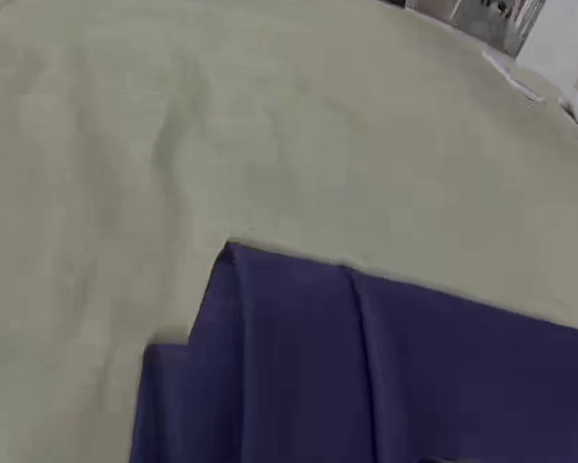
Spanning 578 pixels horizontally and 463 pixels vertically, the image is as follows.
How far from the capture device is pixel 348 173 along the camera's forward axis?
24.1cm

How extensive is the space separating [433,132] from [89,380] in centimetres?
31.1

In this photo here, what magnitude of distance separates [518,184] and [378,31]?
0.957ft

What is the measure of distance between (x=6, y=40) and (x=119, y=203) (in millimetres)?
227

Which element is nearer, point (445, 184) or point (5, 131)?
point (5, 131)

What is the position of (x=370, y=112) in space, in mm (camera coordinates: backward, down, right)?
(-309, -93, 67)

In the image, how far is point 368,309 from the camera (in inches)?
6.86

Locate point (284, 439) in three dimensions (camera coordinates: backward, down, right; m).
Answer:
(-0.125, 0.070, 0.001)

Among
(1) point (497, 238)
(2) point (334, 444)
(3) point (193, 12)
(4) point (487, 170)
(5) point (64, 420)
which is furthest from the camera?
(3) point (193, 12)

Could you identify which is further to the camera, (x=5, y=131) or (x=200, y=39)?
(x=200, y=39)

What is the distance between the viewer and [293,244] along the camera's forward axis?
18.8 centimetres

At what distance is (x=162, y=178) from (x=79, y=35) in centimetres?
19.7

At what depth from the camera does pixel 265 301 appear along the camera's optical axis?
16.1 cm

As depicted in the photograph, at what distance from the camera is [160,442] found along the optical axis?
0.363 feet

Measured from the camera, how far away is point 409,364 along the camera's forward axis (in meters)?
0.164

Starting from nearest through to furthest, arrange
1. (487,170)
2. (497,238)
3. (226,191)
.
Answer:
(226,191) < (497,238) < (487,170)

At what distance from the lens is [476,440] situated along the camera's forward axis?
151mm

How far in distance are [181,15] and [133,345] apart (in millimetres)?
343

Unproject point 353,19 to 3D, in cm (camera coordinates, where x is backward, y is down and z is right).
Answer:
(-50.6, -28.6, 10.0)

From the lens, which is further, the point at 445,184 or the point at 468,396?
the point at 445,184

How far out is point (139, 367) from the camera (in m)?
0.127

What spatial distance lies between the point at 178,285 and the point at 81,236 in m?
0.048

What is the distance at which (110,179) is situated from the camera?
18.0 centimetres
